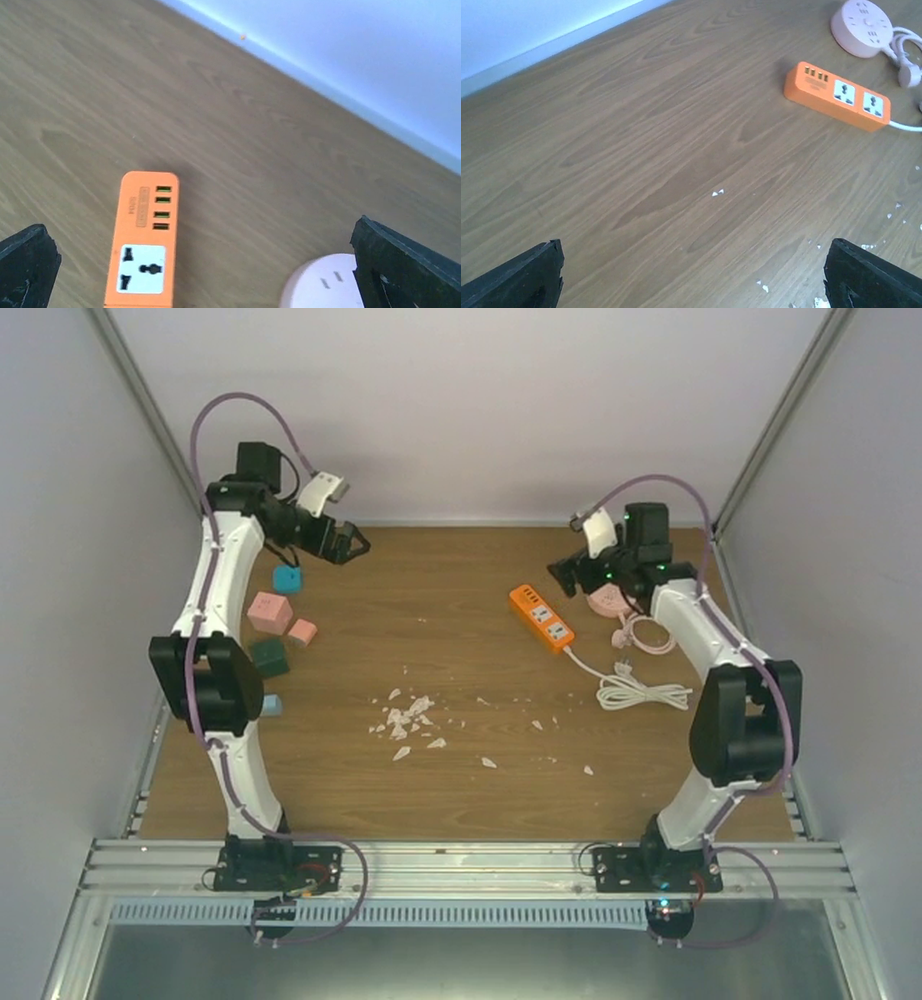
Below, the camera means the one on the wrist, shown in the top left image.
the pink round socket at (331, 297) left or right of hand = right
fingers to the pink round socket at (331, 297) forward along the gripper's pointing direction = 8.9cm
